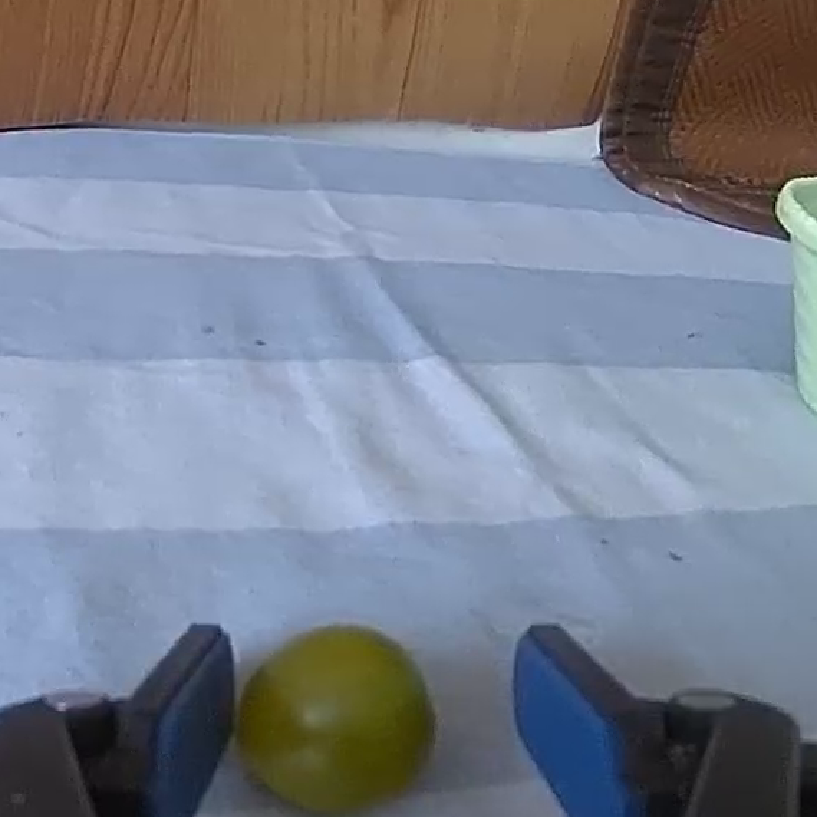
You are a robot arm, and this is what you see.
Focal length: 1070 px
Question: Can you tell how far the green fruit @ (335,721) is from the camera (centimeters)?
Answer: 14.1 cm

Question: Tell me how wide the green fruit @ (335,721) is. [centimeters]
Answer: 2.8 cm

